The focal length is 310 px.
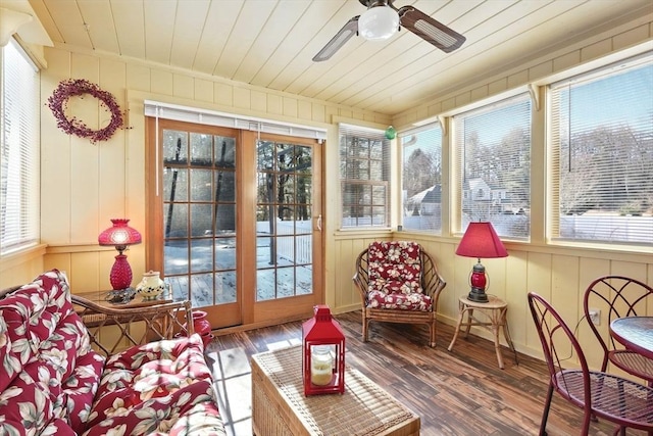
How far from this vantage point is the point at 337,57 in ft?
8.60

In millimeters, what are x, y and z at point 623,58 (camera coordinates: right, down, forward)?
(2042, -1093, 2125)

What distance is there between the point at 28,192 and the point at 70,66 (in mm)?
1034

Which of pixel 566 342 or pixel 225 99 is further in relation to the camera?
pixel 225 99

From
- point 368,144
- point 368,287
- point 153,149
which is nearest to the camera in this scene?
point 153,149

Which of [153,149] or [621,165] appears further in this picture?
[153,149]

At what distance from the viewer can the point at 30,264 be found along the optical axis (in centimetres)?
210

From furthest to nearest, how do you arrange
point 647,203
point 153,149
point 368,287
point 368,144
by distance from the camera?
point 368,144 > point 368,287 > point 153,149 > point 647,203

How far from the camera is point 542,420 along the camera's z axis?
5.59 feet

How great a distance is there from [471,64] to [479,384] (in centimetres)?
260

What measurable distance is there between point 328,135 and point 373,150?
73cm

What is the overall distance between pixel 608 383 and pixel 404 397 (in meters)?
1.09

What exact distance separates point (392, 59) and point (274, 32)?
40.0 inches

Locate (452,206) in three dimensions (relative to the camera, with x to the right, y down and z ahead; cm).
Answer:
(136, -12, 335)

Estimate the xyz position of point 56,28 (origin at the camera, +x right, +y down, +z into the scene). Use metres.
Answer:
(-1.90, -1.33, 2.18)

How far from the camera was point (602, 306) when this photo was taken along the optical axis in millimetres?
2205

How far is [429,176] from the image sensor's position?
11.9 ft

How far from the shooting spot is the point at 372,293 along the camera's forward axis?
3.02 m

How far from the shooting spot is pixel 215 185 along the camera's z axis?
10.0 ft

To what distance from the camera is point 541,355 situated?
2.57 meters

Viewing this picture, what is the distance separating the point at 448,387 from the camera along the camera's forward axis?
2178 millimetres

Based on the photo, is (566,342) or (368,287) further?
(368,287)

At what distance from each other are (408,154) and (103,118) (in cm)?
319
